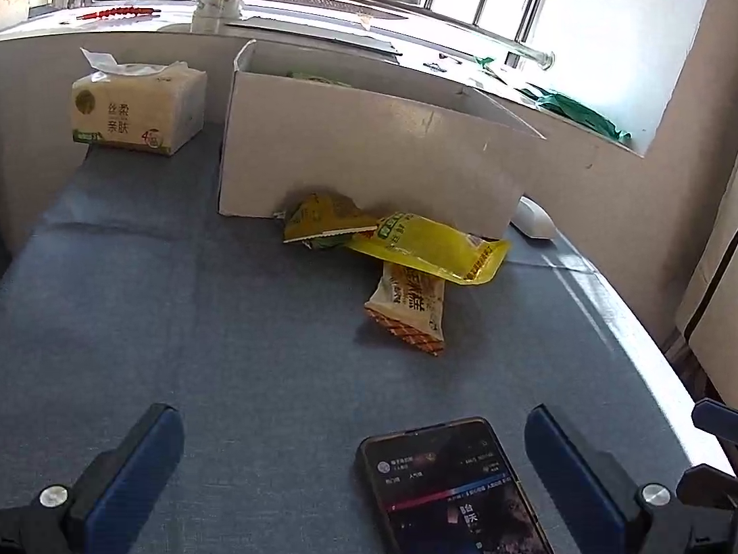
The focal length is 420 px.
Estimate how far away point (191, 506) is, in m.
0.150
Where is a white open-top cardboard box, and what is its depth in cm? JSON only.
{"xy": [365, 155], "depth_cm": 32.0}
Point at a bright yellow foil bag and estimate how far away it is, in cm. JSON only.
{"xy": [428, 247], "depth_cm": 29.4}
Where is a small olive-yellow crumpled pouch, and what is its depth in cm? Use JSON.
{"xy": [326, 221], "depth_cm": 30.0}
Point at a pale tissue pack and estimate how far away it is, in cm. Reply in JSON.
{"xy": [136, 109], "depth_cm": 35.2}
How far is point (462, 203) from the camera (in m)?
0.377
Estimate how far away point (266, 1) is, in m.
0.798
